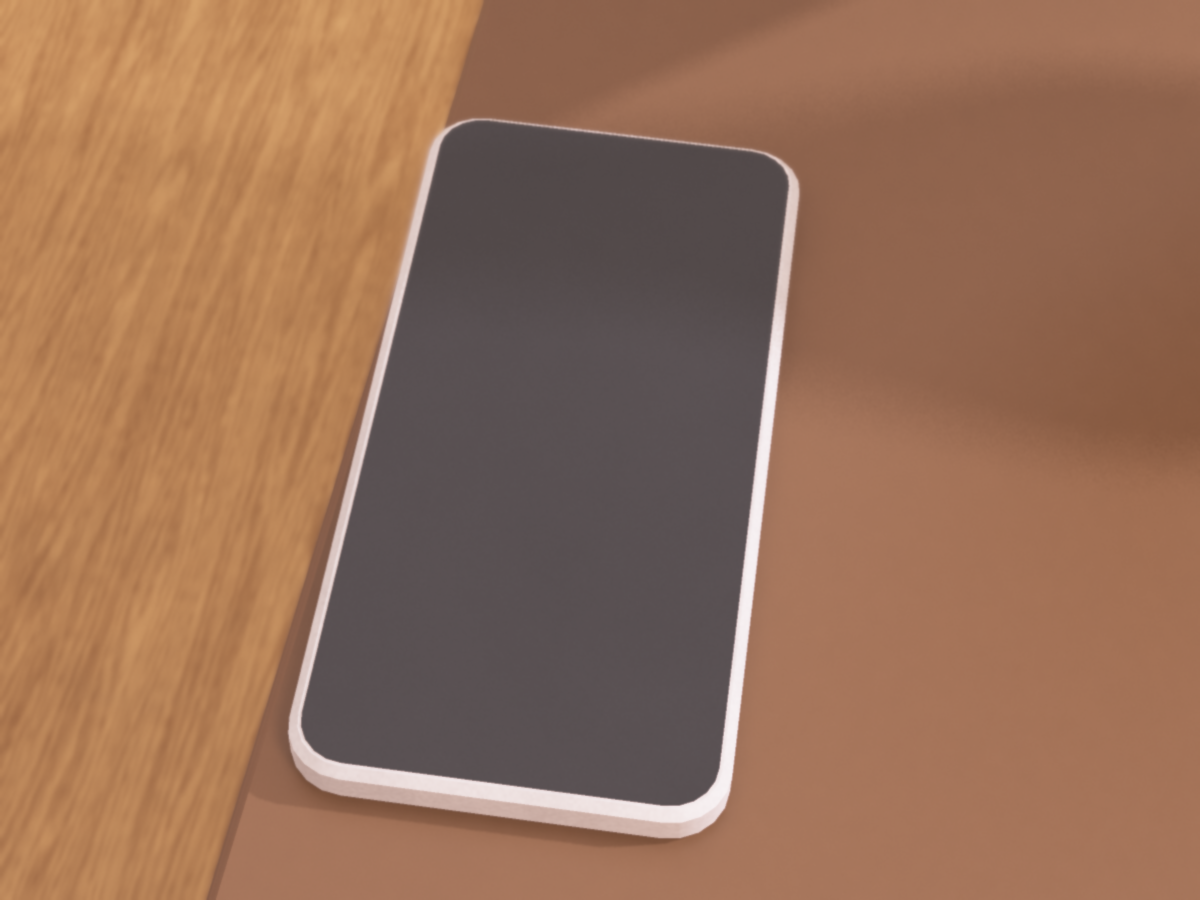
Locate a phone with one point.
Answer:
(558, 486)

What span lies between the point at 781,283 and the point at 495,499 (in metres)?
0.070

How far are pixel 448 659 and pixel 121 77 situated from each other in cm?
145.6

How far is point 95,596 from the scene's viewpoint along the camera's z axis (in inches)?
58.79

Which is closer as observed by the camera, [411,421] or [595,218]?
[411,421]

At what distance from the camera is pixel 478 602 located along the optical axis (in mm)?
390

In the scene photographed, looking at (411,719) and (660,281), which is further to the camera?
(660,281)

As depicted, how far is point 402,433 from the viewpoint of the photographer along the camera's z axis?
0.410 m

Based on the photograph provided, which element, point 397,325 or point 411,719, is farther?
point 397,325

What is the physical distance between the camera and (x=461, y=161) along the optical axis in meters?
0.449

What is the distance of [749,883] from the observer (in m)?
0.370

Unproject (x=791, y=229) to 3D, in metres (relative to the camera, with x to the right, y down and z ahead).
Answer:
(0.035, -0.041, 0.442)

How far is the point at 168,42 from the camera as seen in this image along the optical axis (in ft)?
5.879

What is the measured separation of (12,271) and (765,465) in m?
1.321

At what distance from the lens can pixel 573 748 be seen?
1.226ft

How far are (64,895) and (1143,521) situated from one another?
1.064 metres

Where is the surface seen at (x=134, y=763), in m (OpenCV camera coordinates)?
(-0.275, 0.185, 1.423)

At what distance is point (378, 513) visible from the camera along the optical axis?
400 millimetres
